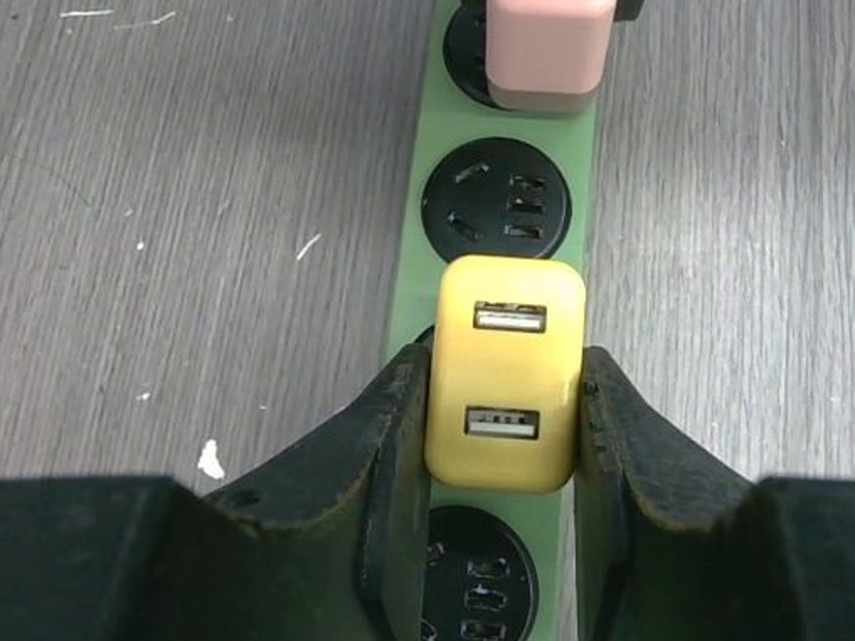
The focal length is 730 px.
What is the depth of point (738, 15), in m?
0.23
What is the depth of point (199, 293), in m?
0.21
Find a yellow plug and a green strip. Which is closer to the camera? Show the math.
Yellow plug: at (507, 349), depth ≈ 12.4 cm
Green strip: at (458, 121), depth ≈ 18.2 cm
Comparison: 12.4 < 18.2
Closer to the camera: yellow plug
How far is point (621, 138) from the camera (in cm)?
21.7
